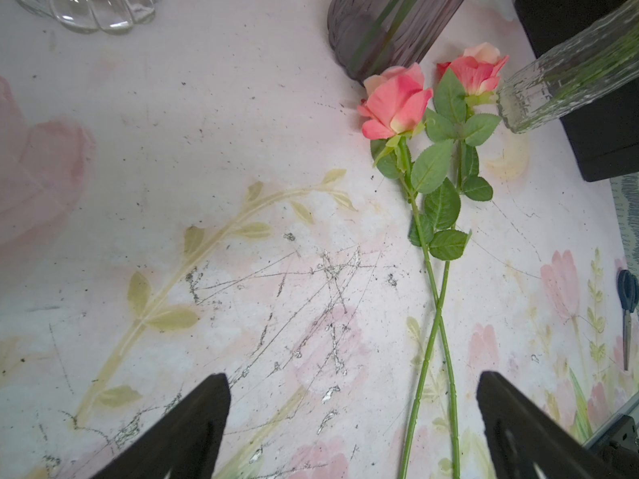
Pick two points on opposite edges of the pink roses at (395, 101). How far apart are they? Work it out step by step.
Physical size ~ 6.8 cm
Edge pixels: (361, 114), (431, 89)
Size in the image = sqrt((431 - 361)**2 + (114 - 89)**2) = 74 px
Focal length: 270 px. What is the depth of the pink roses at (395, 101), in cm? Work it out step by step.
Depth = focal length * physical size / size in the image = 270 * 6.8 / 74 = 24.8 cm
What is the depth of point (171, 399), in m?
0.181
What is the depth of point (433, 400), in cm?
28.0
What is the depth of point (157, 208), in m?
0.191
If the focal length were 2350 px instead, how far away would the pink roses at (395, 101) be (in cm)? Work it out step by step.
Depth = focal length * physical size / size in the image = 2350 * 6.8 / 74 = 215.9 cm
